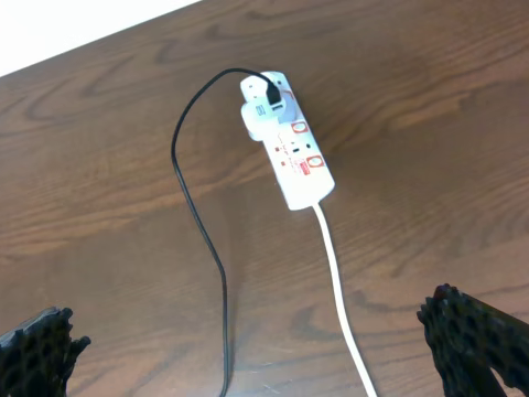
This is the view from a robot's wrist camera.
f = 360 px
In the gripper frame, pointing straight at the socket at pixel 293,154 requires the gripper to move down.
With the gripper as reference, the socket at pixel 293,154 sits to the right.
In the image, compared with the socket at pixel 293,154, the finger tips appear lower.
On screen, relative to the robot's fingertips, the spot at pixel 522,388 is lower.
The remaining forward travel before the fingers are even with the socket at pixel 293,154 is 0.380 m.
